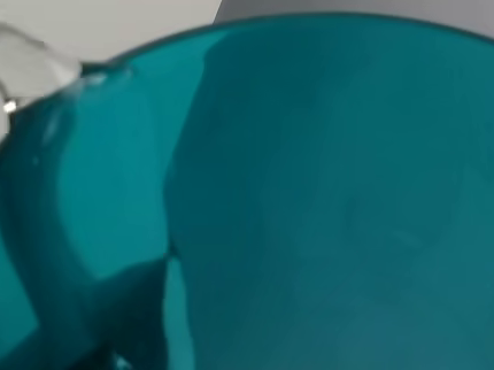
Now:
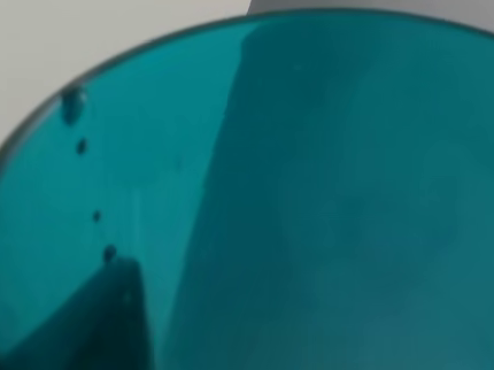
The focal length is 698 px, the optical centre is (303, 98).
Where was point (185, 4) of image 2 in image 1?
out of view
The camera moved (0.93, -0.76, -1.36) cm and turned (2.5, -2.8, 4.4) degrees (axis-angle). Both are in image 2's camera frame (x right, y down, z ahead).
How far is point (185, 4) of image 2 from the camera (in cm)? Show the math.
In image 1: out of view, so can't triangulate
Depth by eye ≈ 35.4 cm
